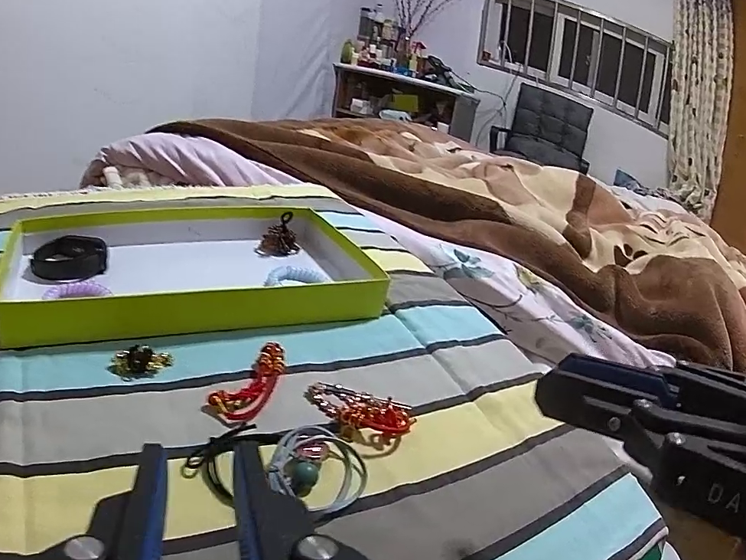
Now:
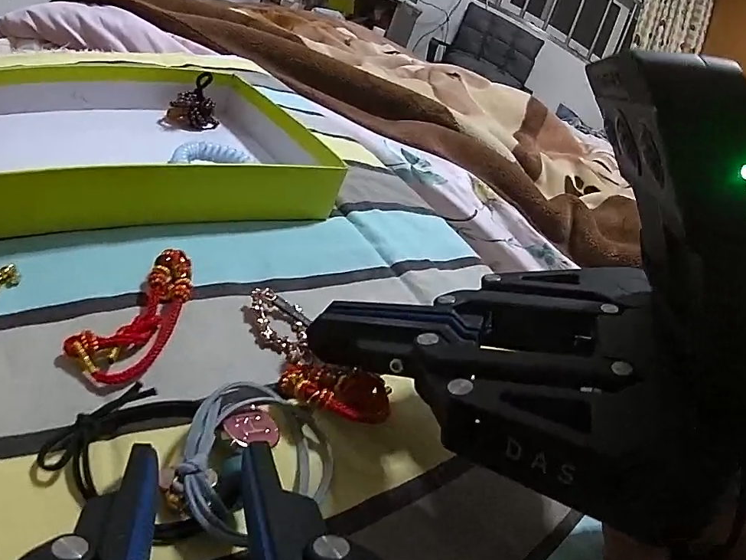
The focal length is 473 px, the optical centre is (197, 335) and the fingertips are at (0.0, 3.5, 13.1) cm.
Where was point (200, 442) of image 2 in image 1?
[281, 455]
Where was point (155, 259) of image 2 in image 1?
[261, 349]
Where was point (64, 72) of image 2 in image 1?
[179, 211]
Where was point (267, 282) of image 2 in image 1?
[335, 362]
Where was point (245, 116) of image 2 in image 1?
[320, 241]
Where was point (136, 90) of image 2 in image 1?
[236, 225]
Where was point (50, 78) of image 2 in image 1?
[169, 217]
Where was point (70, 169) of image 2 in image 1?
[199, 291]
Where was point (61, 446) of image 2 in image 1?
[200, 455]
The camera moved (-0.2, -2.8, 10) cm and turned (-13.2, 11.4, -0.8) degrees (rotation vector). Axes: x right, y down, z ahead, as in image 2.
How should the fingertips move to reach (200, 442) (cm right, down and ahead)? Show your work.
In image 1: (281, 455)
Lens distortion: small
Without the rotation = (281, 455) rotated by (13.2, -11.4, 0.8) degrees = (184, 343)
Parallax in y = 343 - 442 = -99 px
Pixels from centre = 343 - 335 = 8 px
Depth = (focal length * move down - pixels from centre * move ahead) / parallax = (473 * (-2.8) - 8 * 10) / (-99) = (-1324.4 - 80) / (-99) = -1404.4 / (-99) = 14.2 cm
Right of the camera = (x - centre x) * depth / focal length = (200 - 197) * 14.2 / 473 = 0.1 cm
Down from the camera = (y - centre y) * depth / focal length = (442 - 335) * 14.2 / 473 = 3.2 cm
From the fingertips = (right, down, depth) - fingertips = (0.1, 3.2, 14.2) - (0.0, 3.5, 13.1) = (0.1, -0.3, 1.1) cm
Between the fingers? maybe
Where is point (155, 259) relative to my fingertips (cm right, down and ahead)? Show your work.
In image 1: (261, 349)
Lens distortion: small
Without the rotation = (261, 349) rotated by (13.2, -11.4, 0.8) degrees = (167, 239)
Parallax in y = 239 - 259 = -20 px
Pixels from centre = 239 - 335 = -96 px
Depth = (focal length * move down - pixels from centre * move ahead) / parallax = (473 * (-2.8) - (-96) * 10) / (-20) = (-1324.4 - (-960)) / (-20) = -364.4 / (-20) = 18.2 cm
Right of the camera = (x - centre x) * depth / focal length = (155 - 197) * 18.2 / 473 = -1.6 cm
Down from the camera = (y - centre y) * depth / focal length = (259 - 335) * 18.2 / 473 = -2.9 cm
From the fingertips = (right, down, depth) - fingertips = (-1.6, -2.9, 18.2) - (0.0, 3.5, 13.1) = (-1.6, -6.4, 5.1) cm
Between the fingers? no
